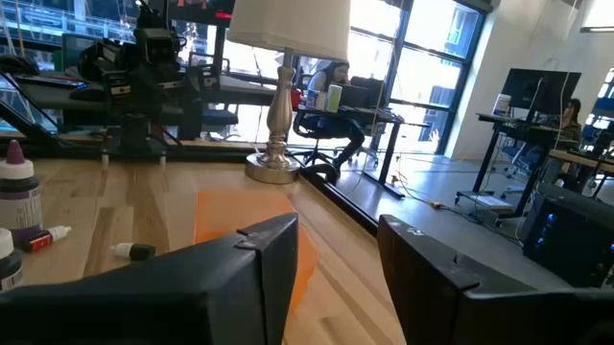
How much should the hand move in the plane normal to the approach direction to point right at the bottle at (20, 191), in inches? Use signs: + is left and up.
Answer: [13.0, -3.1]
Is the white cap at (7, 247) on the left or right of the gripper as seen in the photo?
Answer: left
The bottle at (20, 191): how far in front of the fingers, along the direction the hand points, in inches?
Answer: 8.3
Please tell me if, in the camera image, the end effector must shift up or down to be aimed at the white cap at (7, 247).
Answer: down
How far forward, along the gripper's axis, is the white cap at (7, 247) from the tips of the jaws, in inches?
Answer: 3.9
